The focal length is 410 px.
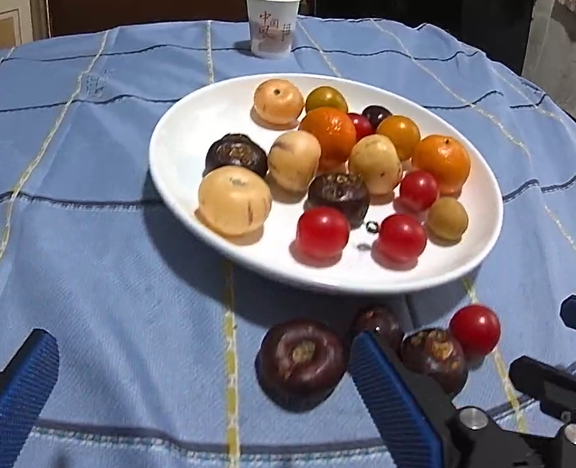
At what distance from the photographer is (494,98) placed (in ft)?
1.476

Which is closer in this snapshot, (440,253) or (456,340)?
(456,340)

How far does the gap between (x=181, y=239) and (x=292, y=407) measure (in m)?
0.126

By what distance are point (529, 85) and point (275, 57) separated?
406 millimetres

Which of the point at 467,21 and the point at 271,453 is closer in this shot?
the point at 271,453

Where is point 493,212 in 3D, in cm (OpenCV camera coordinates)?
(14.5, -1.4, 26.0)

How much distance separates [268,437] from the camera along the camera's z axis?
17.1 cm

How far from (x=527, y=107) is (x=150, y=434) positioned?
0.589m

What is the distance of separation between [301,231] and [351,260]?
3.8cm

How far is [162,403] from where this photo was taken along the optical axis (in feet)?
0.565

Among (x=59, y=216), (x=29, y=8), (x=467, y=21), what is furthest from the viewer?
(x=467, y=21)

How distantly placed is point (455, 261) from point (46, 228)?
10.41 inches

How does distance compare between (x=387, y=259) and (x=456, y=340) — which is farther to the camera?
(x=387, y=259)

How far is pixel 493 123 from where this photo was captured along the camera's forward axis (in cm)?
41.6

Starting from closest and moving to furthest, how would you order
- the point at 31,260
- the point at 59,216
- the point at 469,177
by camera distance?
the point at 31,260 → the point at 59,216 → the point at 469,177

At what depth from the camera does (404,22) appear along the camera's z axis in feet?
4.128

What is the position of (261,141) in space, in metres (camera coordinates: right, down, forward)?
(-0.021, -0.076, 0.328)

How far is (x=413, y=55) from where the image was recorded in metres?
0.578

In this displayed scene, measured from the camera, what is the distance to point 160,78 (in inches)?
16.65

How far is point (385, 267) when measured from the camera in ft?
0.795

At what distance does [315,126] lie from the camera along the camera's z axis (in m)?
0.287

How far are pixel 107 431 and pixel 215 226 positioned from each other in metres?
0.124

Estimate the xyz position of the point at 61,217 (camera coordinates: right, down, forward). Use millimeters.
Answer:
(-153, -11, 247)
